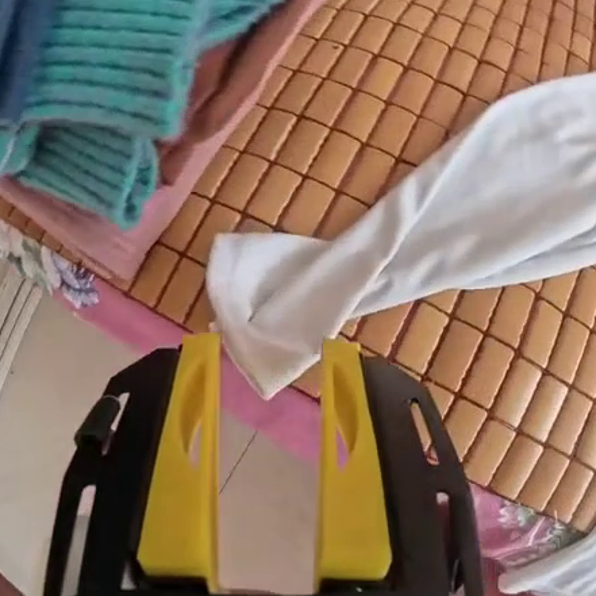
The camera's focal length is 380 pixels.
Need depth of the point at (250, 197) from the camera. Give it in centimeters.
27.8 cm
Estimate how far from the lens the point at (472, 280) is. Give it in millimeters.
254 mm
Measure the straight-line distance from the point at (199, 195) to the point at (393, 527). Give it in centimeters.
26.7 cm
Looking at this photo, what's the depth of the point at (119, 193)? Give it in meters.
0.185 m
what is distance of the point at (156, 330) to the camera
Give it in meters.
0.284 m
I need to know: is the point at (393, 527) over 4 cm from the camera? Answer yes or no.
yes
